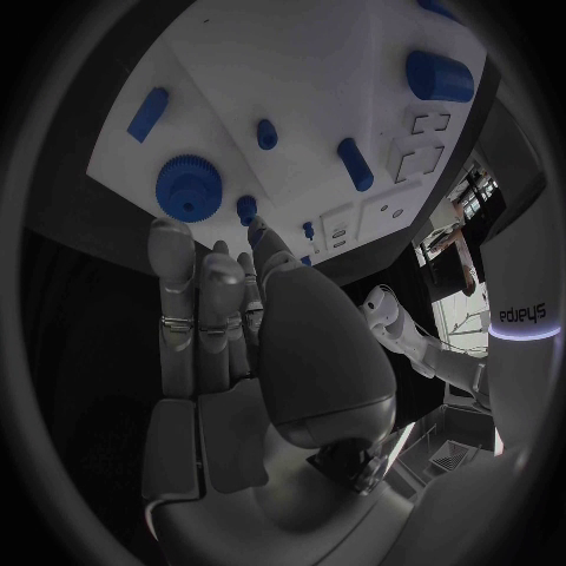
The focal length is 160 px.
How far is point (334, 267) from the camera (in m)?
0.431
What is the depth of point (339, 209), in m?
0.205
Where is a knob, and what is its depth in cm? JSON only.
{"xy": [189, 190], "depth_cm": 10.5}
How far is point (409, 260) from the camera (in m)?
1.294
